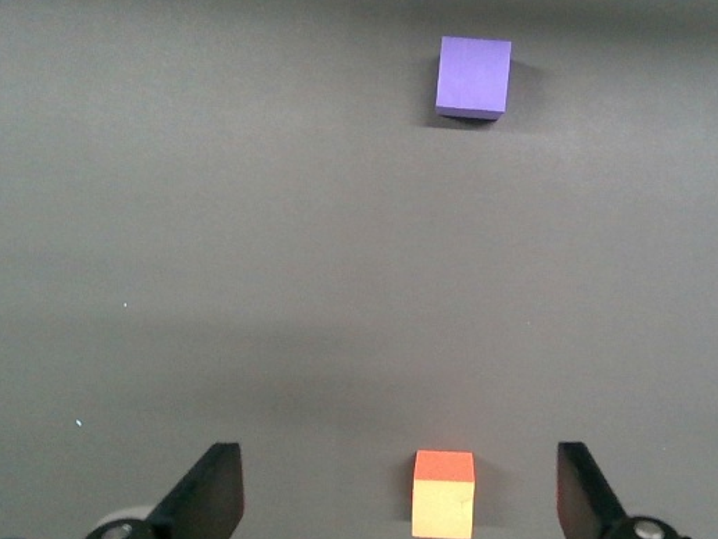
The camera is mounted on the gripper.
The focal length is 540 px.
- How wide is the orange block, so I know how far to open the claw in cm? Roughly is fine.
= 6
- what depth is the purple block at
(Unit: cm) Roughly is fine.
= 47
